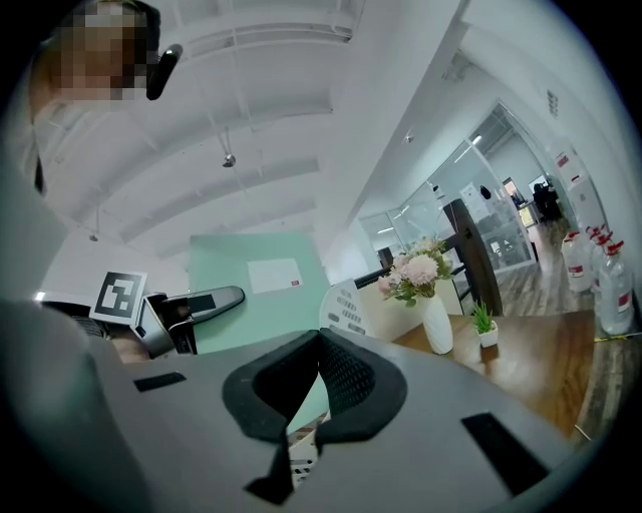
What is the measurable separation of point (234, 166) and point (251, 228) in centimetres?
216.4

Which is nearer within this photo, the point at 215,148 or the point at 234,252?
the point at 234,252

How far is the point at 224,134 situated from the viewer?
1.706 metres

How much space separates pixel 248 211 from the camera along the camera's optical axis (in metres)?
3.671

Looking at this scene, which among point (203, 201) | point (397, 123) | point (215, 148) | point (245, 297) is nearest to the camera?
point (245, 297)

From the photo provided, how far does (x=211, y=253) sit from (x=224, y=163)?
2078 mm

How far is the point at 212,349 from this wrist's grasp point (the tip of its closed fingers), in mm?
152

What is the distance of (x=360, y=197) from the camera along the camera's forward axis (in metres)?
2.296

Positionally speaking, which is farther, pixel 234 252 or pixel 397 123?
pixel 397 123

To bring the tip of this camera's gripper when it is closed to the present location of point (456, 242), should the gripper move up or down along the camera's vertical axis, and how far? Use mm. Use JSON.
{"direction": "up", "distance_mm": 138}

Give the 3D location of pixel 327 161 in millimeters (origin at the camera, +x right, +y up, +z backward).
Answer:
(146, 1870, -2783)

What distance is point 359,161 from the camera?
6.214 ft

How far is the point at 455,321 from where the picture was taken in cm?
42.3

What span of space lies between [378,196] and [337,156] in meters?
1.670

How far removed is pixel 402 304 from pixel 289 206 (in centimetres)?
402.7

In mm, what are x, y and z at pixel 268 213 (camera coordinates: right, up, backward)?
(-1458, 1131, -4052)

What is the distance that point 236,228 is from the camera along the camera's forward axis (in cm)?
404.5

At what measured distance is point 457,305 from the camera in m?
0.610

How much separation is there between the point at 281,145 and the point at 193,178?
5.877 ft

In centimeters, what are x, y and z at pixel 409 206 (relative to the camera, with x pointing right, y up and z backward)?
(227.3, 120.2, -343.1)

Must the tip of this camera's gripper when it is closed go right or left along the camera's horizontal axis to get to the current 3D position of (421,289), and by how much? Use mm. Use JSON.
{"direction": "right", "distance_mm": 264}

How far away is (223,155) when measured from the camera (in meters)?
2.088

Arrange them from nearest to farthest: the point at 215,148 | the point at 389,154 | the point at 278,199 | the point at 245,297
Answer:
the point at 245,297 < the point at 389,154 < the point at 215,148 < the point at 278,199

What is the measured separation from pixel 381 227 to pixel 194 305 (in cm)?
403.6

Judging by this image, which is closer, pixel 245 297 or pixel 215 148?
pixel 245 297

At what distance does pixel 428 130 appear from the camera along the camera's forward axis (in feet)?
6.583

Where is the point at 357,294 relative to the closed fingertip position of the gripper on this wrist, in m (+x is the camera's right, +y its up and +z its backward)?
(0.080, -0.026, -0.181)
